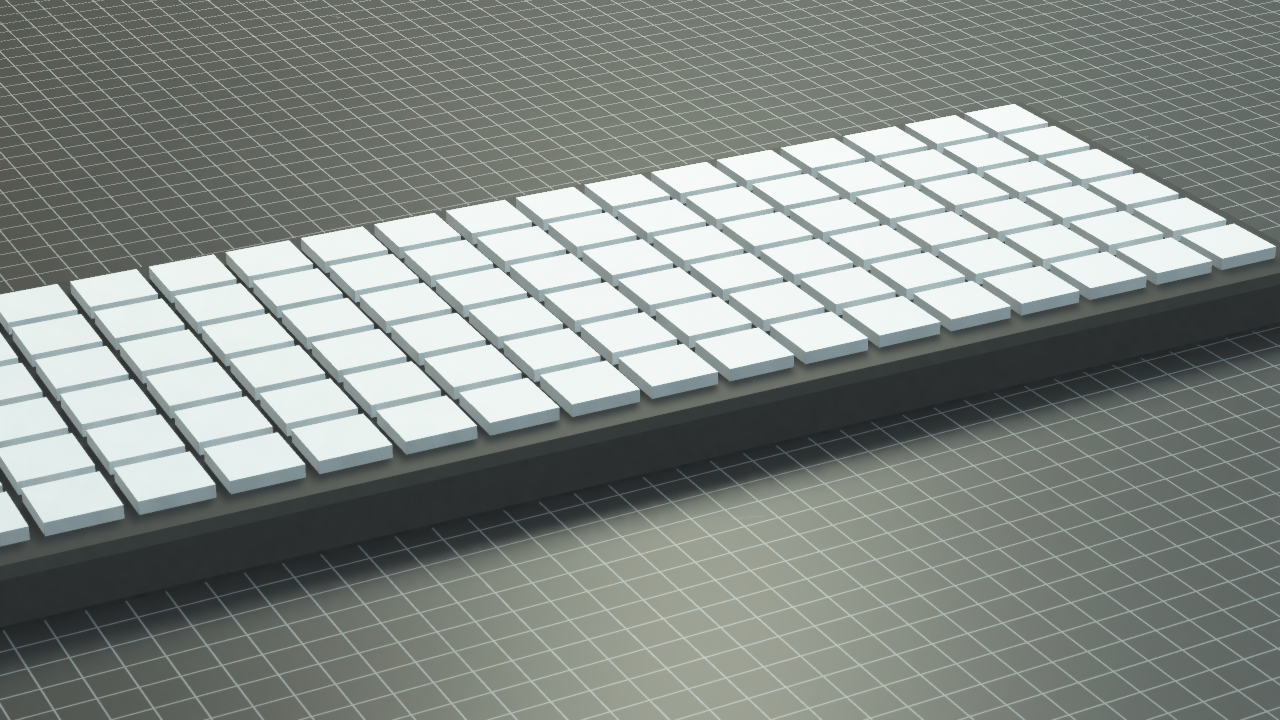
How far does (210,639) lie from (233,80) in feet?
1.050

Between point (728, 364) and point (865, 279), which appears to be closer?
point (728, 364)

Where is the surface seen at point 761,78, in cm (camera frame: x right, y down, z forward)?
(3.6, -8.4, 81.5)

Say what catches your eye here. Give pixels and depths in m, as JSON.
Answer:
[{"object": "keyboard", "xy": [578, 343], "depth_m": 0.608}]

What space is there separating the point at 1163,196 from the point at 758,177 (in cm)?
10.1

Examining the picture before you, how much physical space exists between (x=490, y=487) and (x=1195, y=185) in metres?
0.259

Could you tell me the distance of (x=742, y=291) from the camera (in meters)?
0.633

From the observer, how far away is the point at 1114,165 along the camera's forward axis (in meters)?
0.705

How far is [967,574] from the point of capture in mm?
549

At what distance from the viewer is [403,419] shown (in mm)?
574

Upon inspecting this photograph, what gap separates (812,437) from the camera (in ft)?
1.981

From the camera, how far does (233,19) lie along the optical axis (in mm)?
865

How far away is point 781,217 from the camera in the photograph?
26.52 inches

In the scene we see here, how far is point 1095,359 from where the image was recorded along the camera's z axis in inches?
24.86

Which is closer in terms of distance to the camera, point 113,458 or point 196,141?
point 113,458

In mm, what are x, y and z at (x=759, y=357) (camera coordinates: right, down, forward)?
(26, -1, 601)

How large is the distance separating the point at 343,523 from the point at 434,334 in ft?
0.233

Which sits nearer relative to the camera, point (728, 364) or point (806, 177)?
point (728, 364)
